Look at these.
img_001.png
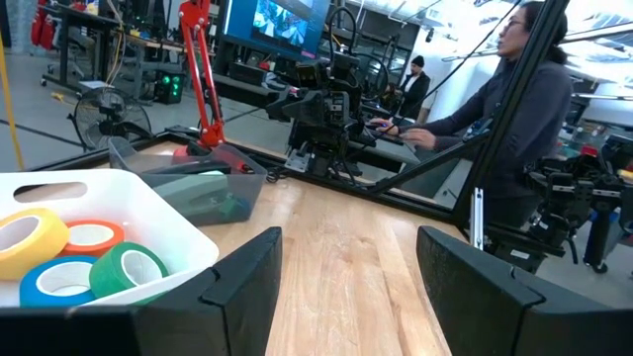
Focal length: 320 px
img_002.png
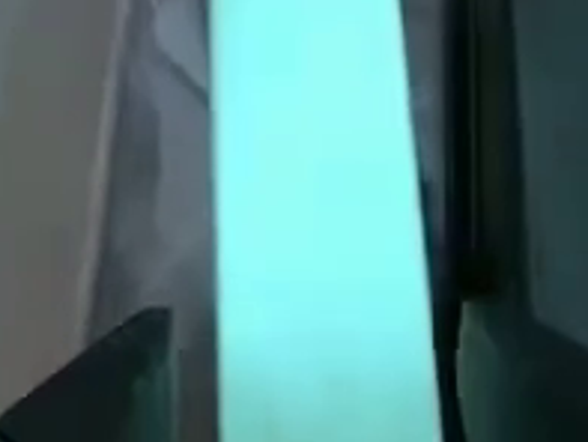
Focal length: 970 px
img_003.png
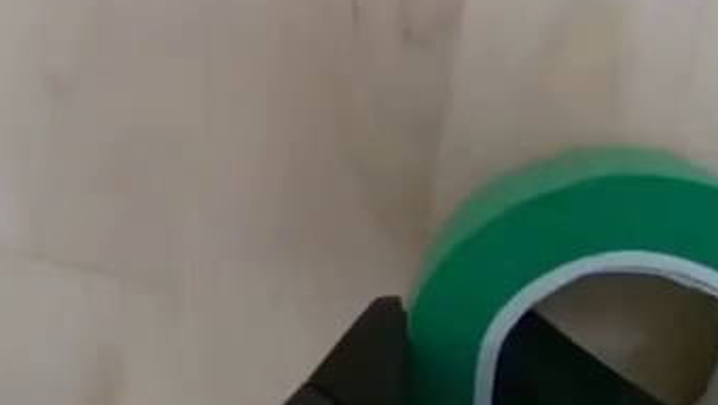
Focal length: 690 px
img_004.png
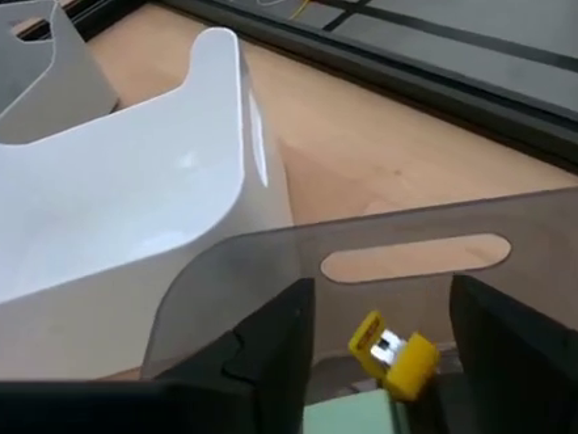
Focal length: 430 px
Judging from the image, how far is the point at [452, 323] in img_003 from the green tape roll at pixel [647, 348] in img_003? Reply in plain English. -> As the crow flies, the point at [452, 323] in img_003 to the green tape roll at pixel [647, 348] in img_003 is 1.7 inches.
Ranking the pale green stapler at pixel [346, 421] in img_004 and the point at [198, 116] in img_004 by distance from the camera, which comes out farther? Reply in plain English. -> Measured from the camera, the farther of the pale green stapler at pixel [346, 421] in img_004 and the point at [198, 116] in img_004 is the point at [198, 116] in img_004.
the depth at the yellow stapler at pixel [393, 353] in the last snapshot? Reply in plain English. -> The yellow stapler at pixel [393, 353] in the last snapshot is at a depth of 5.2 inches.
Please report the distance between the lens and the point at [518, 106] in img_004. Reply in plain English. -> From the lens, the point at [518, 106] in img_004 is about 8.1 inches away.
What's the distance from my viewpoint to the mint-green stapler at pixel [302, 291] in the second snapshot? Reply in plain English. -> The picture puts the mint-green stapler at pixel [302, 291] in the second snapshot at a depth of 4.9 inches.
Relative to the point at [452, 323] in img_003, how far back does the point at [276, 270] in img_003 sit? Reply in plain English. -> The camera's distance to the point at [276, 270] in img_003 is greater than its distance to the point at [452, 323] in img_003 by 1.6 inches.
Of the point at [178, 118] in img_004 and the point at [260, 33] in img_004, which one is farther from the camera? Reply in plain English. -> Comparing how far the point at [260, 33] in img_004 and the point at [178, 118] in img_004 are from the camera, the farther is the point at [260, 33] in img_004.
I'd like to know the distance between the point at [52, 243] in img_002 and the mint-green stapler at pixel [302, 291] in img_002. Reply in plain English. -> The 3D distance between the point at [52, 243] in img_002 and the mint-green stapler at pixel [302, 291] in img_002 comes to 2.9 inches.
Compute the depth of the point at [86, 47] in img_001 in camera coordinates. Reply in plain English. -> The camera is separated from the point at [86, 47] in img_001 by 161.9 inches.
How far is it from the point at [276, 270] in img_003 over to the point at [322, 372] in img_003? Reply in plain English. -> The distance separating the point at [276, 270] in img_003 and the point at [322, 372] in img_003 is roughly 2.1 inches.
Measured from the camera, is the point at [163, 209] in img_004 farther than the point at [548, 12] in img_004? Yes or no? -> no
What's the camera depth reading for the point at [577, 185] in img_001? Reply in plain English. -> The range from the camera to the point at [577, 185] in img_001 is 27.5 inches.
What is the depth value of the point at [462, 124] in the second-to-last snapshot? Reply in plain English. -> From the lens, the point at [462, 124] in the second-to-last snapshot is about 4.4 inches away.
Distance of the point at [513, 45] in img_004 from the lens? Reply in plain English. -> From the lens, the point at [513, 45] in img_004 is about 62.6 inches away.
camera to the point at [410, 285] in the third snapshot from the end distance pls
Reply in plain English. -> In camera coordinates, the point at [410, 285] in the third snapshot from the end has a depth of 4.9 inches.
